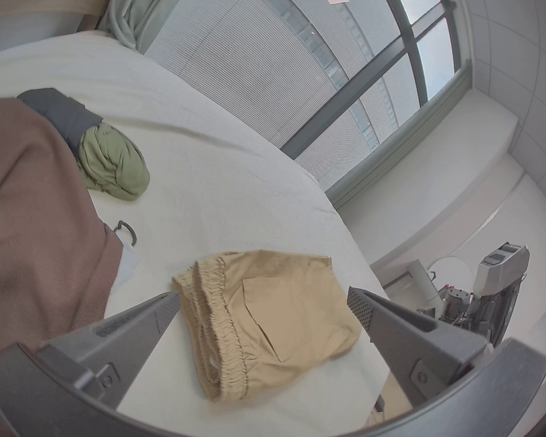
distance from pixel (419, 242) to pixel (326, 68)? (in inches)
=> 90.8
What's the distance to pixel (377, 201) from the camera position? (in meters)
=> 1.927
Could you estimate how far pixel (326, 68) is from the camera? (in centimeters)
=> 107.3
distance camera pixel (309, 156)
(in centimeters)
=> 157.9
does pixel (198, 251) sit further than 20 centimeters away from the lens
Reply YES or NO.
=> YES.
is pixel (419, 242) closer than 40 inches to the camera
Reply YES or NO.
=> NO.
